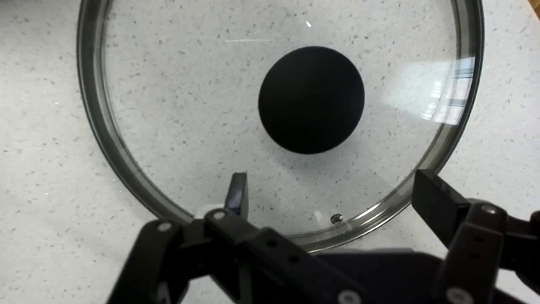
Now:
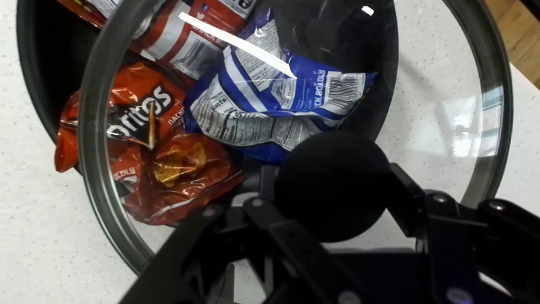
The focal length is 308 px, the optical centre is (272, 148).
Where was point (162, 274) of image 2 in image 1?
on the gripper
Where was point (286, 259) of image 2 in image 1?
on the gripper
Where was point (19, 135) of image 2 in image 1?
out of view
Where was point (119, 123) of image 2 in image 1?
out of view
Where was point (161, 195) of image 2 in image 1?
out of view
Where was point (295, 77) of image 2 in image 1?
out of view
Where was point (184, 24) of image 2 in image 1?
out of view
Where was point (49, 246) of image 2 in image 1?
out of view
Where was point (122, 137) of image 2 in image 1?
out of view
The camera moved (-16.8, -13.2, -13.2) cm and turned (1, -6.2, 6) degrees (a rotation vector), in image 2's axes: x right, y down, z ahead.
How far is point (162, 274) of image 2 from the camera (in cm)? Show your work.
In image 1: it moves with the camera, so can't triangulate
Estimated depth ≈ 8.5 cm
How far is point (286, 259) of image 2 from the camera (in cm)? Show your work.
In image 1: it moves with the camera, so can't triangulate
Estimated depth ≈ 8.6 cm
